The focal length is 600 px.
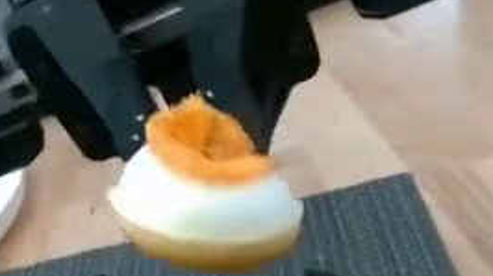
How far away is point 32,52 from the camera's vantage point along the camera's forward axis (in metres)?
0.17

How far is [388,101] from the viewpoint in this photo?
43.2cm

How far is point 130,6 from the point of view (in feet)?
0.61

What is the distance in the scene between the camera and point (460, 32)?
0.48 m

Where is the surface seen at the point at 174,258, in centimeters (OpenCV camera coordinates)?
(-1.2, 2.1, 10.2)

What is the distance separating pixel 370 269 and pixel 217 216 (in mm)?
224

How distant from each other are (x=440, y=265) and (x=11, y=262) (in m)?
0.27

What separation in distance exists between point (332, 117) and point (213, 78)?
0.30m

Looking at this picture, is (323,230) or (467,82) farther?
(467,82)

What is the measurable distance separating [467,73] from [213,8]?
318mm

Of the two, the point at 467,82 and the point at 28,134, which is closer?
the point at 28,134

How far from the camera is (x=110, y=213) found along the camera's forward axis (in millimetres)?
413

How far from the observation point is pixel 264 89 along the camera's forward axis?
0.539 ft

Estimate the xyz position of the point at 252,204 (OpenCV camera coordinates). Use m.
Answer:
(0.001, 0.012, 0.106)

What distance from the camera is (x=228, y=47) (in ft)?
0.49

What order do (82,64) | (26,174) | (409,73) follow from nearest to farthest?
(82,64) < (409,73) < (26,174)

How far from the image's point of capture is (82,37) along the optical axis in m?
0.16

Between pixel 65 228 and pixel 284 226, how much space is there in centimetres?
33.8

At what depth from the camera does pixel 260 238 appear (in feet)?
0.34

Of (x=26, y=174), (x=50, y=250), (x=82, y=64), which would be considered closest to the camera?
(x=82, y=64)

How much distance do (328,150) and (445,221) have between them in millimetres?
99

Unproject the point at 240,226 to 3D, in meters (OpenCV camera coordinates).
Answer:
(-0.001, 0.015, 0.103)

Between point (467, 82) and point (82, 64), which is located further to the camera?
point (467, 82)
